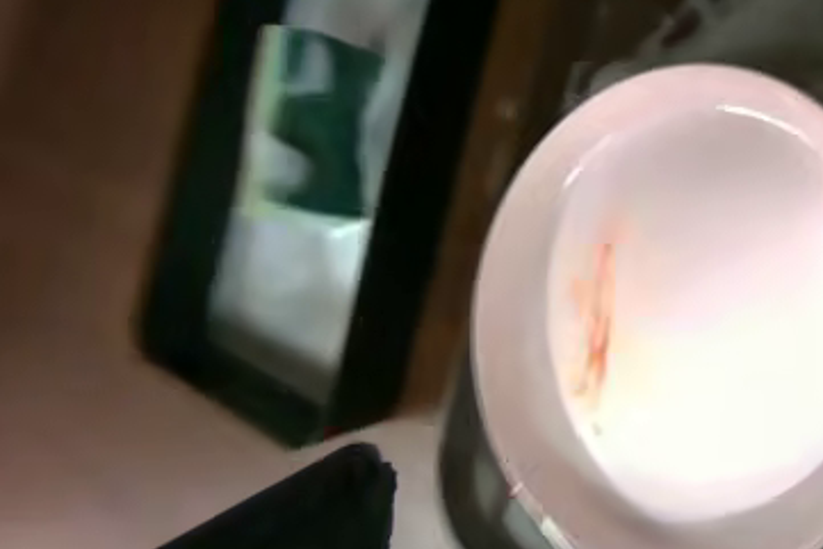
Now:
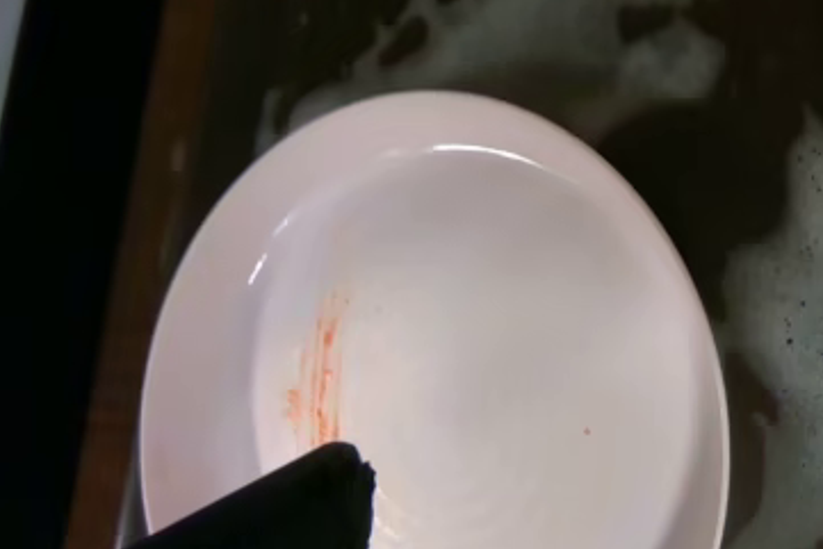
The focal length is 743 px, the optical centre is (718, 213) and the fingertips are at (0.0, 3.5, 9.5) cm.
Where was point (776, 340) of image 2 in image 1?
out of view
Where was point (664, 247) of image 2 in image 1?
out of view
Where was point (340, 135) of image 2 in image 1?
[629, 97]
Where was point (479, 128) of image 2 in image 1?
[736, 93]
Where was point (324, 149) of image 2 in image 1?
[616, 107]
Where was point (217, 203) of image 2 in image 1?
[538, 145]
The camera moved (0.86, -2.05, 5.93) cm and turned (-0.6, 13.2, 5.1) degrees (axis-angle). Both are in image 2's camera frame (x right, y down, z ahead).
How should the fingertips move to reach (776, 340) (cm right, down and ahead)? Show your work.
Match in image 1: out of view, so can't triangulate
Depth ≈ 19.2 cm
Right of the camera = (x − centre x) × depth / focal length = (776 − 718) × 19.2 / 743 = 1.5 cm
Down from the camera = (y − centre y) × depth / focal length = (340 − 213) × 19.2 / 743 = 3.3 cm
From the fingertips = (right, down, depth) − fingertips = (1.5, 3.3, 19.2) − (0.0, 3.5, 9.5) = (1.5, -0.2, 9.7) cm
Between the fingers? no
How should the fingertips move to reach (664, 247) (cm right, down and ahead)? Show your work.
Match in image 1: out of view, so can't triangulate
Depth ≈ 18.2 cm
Right of the camera = (x − centre x) × depth / focal length = (664 − 718) × 18.2 / 743 = -1.3 cm
Down from the camera = (y − centre y) × depth / focal length = (247 − 213) × 18.2 / 743 = 0.8 cm
From the fingertips = (right, down, depth) − fingertips = (-1.3, 0.8, 18.2) − (0.0, 3.5, 9.5) = (-1.3, -2.7, 8.7) cm
Between the fingers? no
